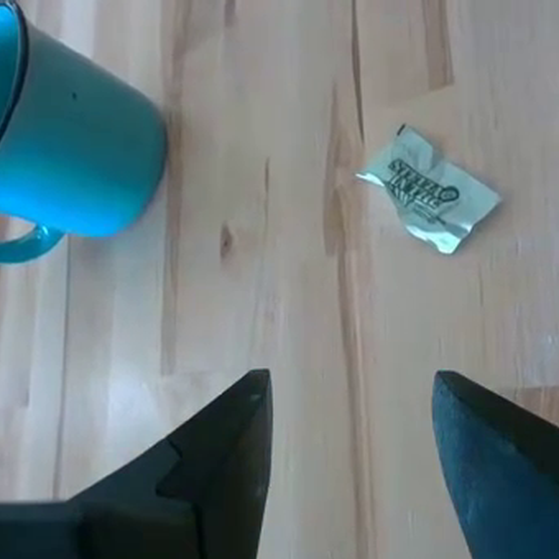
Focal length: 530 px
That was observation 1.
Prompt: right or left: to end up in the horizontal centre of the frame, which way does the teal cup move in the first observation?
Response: right

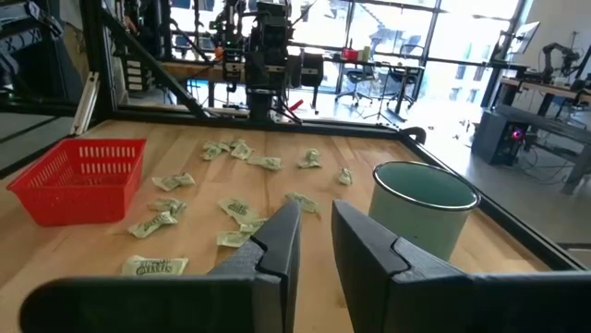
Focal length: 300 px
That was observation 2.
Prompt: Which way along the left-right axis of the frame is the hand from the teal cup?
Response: left

